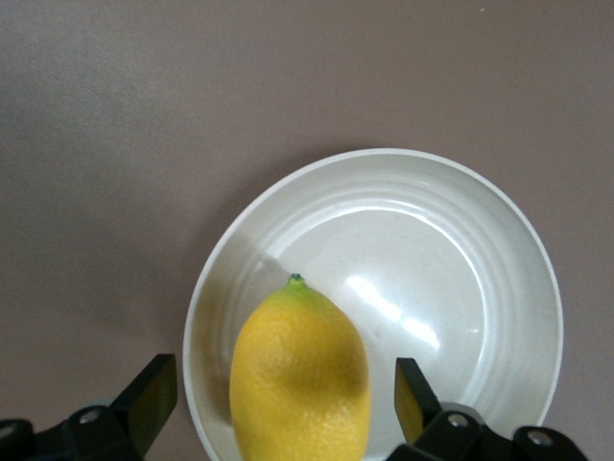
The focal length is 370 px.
Input: How much lateral travel brings the tool tip in line with the lemon?
Output: Around 7 mm to the right.
Input: For the gripper to line up with the lemon, what vertical move in the tool frame is needed?
Output: Jog 13 mm up.
